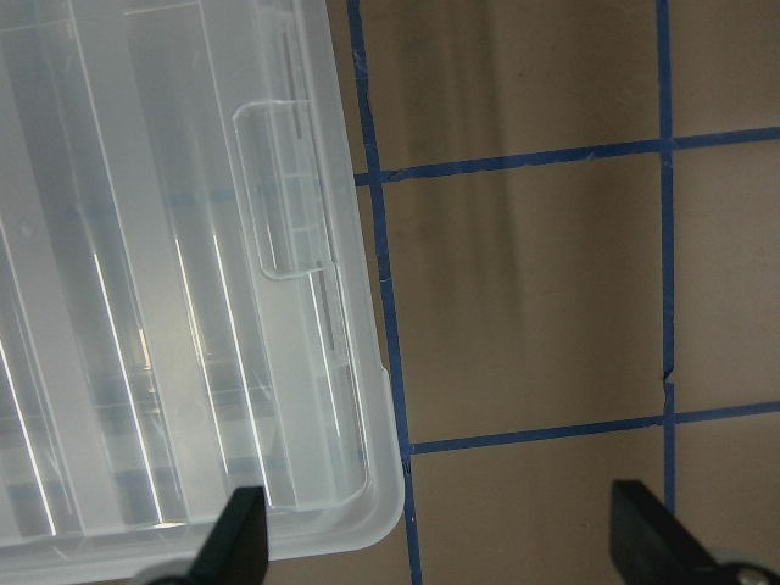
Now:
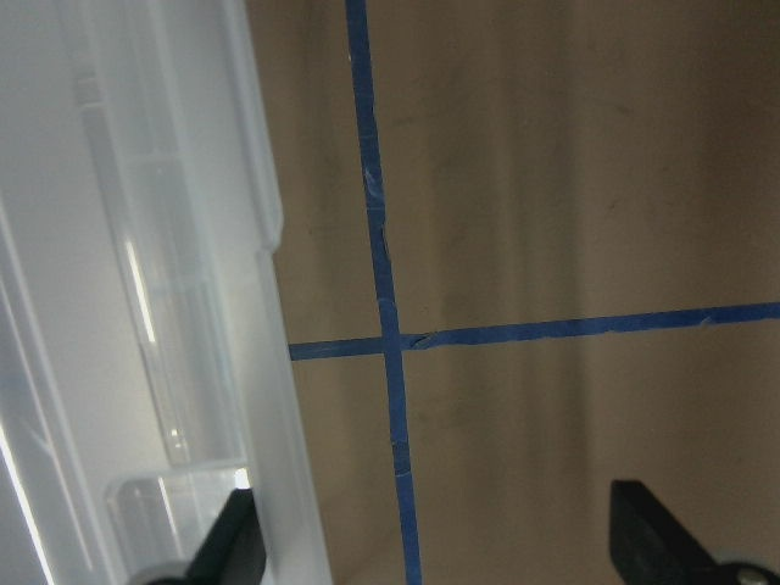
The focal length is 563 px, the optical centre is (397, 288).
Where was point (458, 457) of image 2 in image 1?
[425, 265]
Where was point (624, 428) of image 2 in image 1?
[541, 239]
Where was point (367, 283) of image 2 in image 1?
[356, 133]
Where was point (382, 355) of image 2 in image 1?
[368, 186]
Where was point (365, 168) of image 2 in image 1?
[353, 50]
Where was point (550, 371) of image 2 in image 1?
[486, 196]
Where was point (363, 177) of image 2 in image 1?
[353, 56]
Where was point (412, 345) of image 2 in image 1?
[389, 178]
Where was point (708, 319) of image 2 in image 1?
[592, 155]
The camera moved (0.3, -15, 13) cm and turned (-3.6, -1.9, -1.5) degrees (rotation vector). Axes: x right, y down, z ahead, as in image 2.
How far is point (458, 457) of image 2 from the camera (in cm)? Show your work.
Match in image 1: (425, 265)
Lens distortion: small
Without the rotation = (425, 265) rotated by (3.6, 1.9, 1.5) degrees = (445, 230)
Shift in y = 230 - 457 = -227 px
Pixels from centre = 230 - 288 = -58 px
Depth = (focal length * move down - pixels from centre * move ahead) / shift = (563 * (-15) - (-58) * 13) / (-227) = (-8445 - (-754)) / (-227) = -7691 / (-227) = 33.9 cm
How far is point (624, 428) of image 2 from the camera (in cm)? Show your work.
Match in image 1: (541, 239)
Lens distortion: small
Without the rotation = (541, 239) rotated by (3.6, 1.9, 1.5) degrees = (564, 207)
Shift in y = 207 - 428 = -221 px
Pixels from centre = 207 - 288 = -81 px
Depth = (focal length * move down - pixels from centre * move ahead) / shift = (563 * (-15) - (-81) * 13) / (-221) = (-8445 - (-1053)) / (-221) = -7392 / (-221) = 33.4 cm
